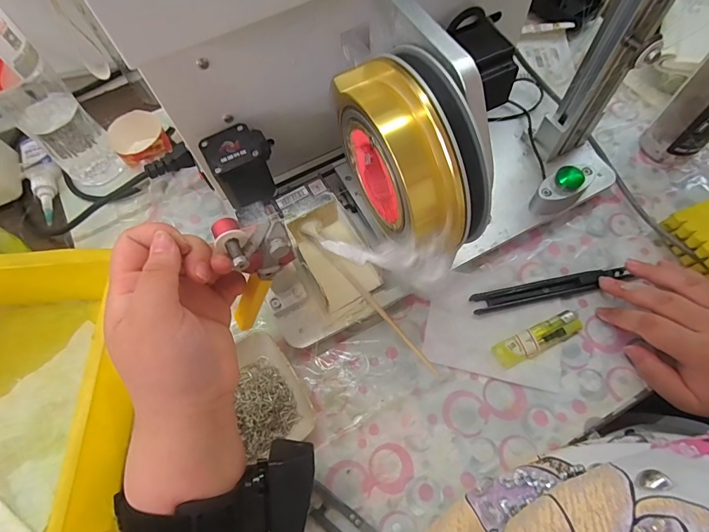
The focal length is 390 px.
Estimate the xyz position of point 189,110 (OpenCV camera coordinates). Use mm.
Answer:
(-126, -119, 299)

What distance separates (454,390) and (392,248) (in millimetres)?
155

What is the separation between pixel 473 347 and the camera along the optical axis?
0.33 meters

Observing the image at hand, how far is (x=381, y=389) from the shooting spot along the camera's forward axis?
0.33 metres

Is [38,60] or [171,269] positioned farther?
[38,60]

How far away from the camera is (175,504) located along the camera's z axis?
20.6 centimetres

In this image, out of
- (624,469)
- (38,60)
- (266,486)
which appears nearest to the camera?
(624,469)

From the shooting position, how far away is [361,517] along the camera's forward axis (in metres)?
0.29

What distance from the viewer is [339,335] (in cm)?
35.0

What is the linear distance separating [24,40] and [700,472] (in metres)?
0.54

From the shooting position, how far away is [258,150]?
302mm

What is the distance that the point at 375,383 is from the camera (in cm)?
33.0

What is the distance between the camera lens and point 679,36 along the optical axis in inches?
16.04

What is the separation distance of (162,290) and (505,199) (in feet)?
0.99

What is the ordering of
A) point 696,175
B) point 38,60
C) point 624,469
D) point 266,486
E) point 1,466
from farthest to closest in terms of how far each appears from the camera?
point 696,175, point 38,60, point 1,466, point 266,486, point 624,469

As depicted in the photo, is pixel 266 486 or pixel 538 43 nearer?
pixel 266 486

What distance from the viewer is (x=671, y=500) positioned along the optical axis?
0.577ft

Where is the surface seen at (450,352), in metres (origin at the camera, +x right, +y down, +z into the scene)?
(0.082, 0.074, 0.334)

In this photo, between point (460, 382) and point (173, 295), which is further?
point (460, 382)

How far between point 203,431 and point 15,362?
0.26 m

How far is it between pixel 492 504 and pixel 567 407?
11.3cm

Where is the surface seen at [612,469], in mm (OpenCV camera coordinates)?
(137, 108, 207)

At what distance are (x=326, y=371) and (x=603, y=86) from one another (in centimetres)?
32.3
